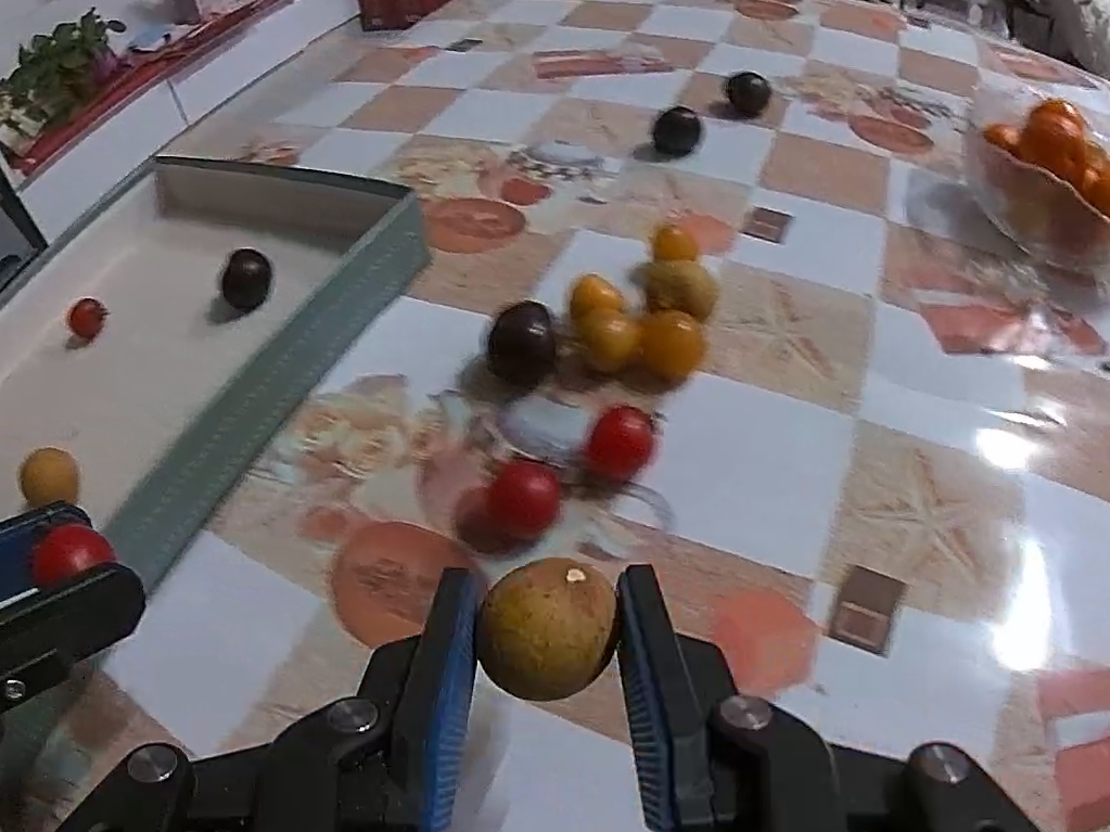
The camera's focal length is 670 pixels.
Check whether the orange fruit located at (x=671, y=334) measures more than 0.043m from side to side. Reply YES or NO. NO.
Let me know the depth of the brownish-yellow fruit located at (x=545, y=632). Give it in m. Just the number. 0.103
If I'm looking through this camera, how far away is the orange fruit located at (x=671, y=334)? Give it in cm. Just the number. 21.7
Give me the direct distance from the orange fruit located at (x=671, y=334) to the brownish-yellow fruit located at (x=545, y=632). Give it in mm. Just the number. 136
